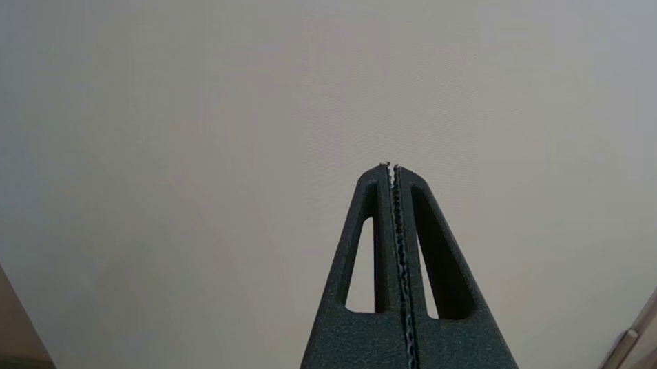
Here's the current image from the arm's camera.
Operator: If I'm looking through this camera, how far away is the cream door seen at (248,91)? No need to be exact.
Robot: 458 mm
Operator: Seen from the camera, which is farther off, the spot at pixel (528,81) or the spot at pixel (547,347)?
Robot: The spot at pixel (547,347)
Operator: I want to know how far the cream door seen at (248,91) is from the spot at pixel (87,58). No need to be exact.
Robot: 161 mm
